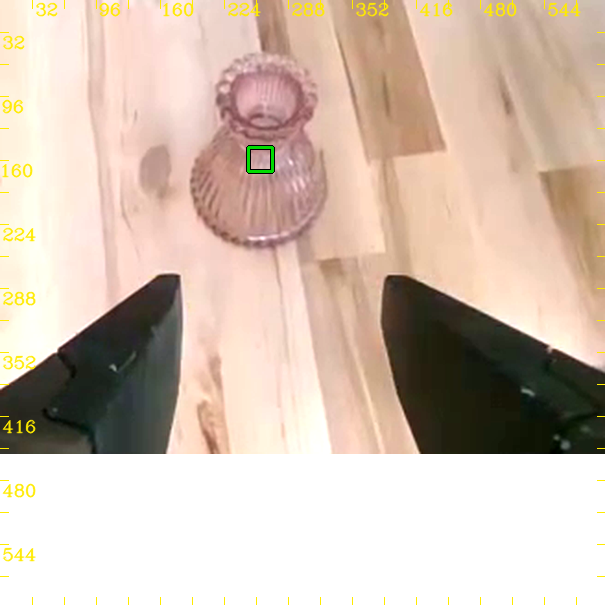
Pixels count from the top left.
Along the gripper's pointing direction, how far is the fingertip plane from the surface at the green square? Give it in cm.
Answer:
15.4
